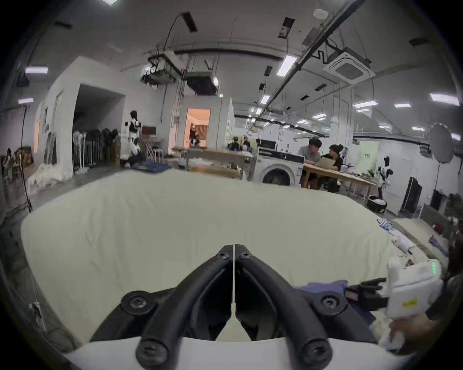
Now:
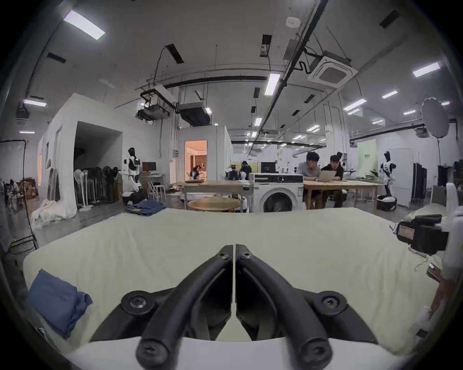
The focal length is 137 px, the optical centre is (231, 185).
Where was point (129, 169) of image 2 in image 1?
[130, 132]
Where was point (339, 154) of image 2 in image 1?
[340, 146]
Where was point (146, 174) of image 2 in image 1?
[145, 138]
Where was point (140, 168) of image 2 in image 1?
[140, 132]
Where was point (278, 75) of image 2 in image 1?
[294, 58]
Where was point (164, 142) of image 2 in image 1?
[166, 108]
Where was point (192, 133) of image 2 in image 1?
[196, 101]
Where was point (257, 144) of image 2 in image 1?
[260, 121]
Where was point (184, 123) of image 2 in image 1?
[189, 91]
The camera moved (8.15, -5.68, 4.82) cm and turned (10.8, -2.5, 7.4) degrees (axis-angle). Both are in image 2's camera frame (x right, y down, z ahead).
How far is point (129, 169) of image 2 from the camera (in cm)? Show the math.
Match in image 1: (130, 132)
Lens distortion: too large to triangulate
Depth ≈ 290.4 cm
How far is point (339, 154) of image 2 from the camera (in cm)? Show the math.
Match in image 1: (340, 146)
Lens distortion: too large to triangulate
Depth ≈ 336.9 cm
